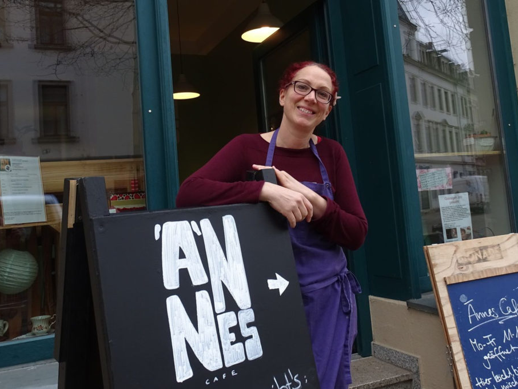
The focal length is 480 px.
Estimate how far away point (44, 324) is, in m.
2.604
